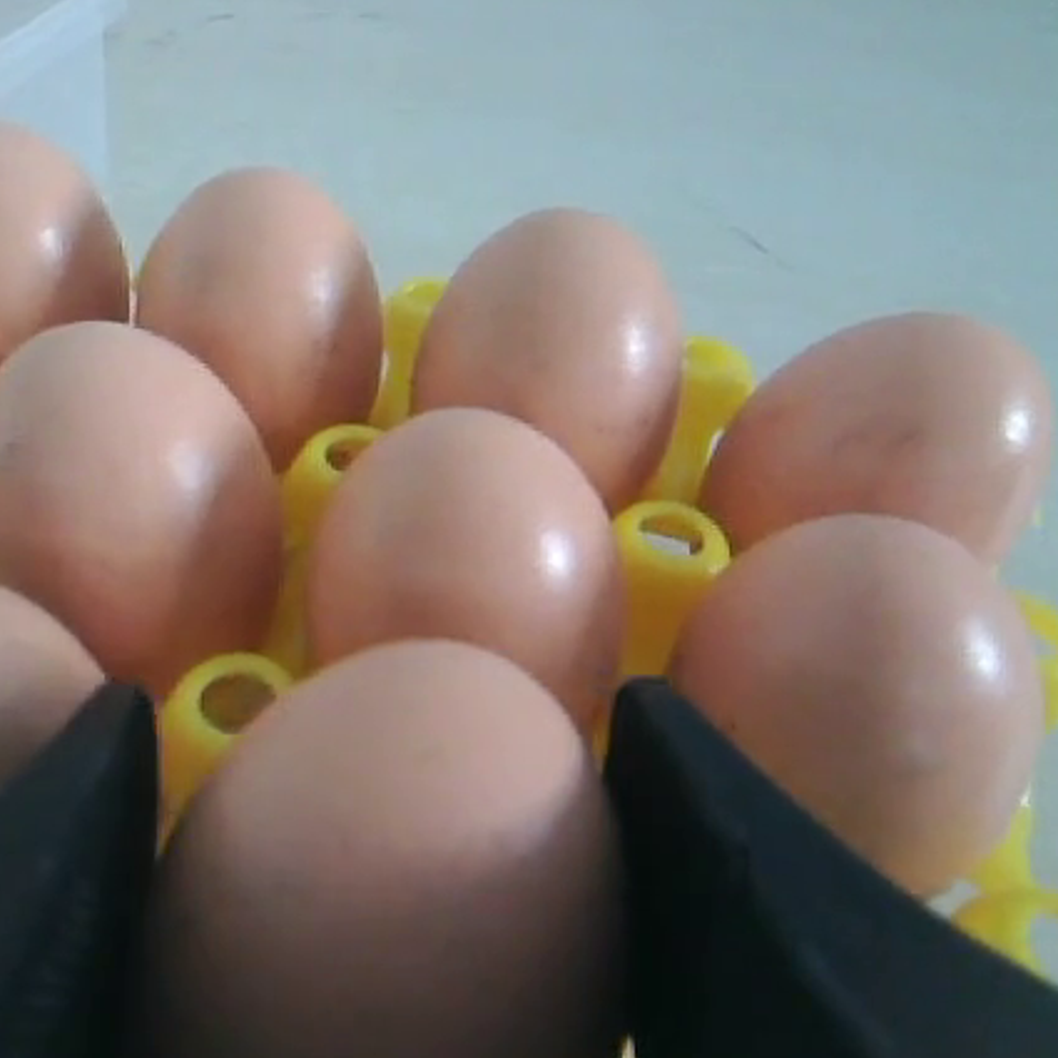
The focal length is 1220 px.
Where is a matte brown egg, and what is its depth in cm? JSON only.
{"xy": [382, 942], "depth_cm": 8.4}
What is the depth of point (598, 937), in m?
0.093
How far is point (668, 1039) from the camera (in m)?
0.100
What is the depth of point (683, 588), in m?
0.169
